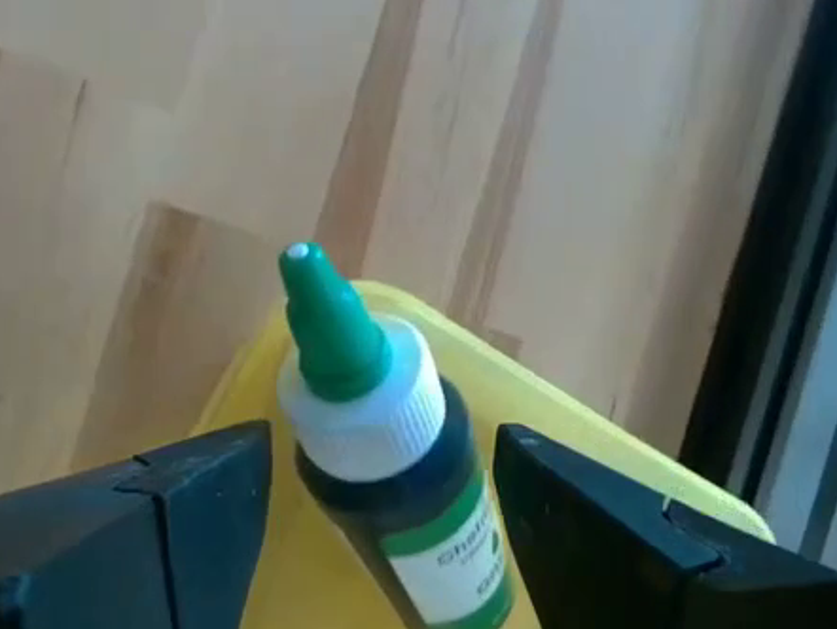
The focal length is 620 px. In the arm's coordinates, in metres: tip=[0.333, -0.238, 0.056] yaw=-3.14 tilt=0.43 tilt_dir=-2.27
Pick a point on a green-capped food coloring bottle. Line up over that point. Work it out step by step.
Green-capped food coloring bottle: pixel (383, 440)
Spot straight below the gripper: (394, 444)
Offset right in the image ≈ -0.007 m
Offset up in the image ≈ 0.003 m
Image right, in the arm's axes = (cos(yaw), sin(yaw)) = (cos(-3.14), sin(-3.14)) = (-1.000, -0.002)
Image up, in the arm's axes = (-sin(yaw), cos(yaw)) = (0.002, -1.000)
Move = offset right × image right + offset up × image up = -0.007 × (-1.000, -0.002) + 0.003 × (0.002, -1.000) = (0.007, -0.003) m
Goal = tip + move = (0.333, -0.238) + (0.007, -0.003) = (0.340, -0.241) m
Length of the move = √(0.007² + (-0.003)²) = 0.008 m
Lined up to begin with (within 0.02 m)? 0.008 < 0.02, so yes
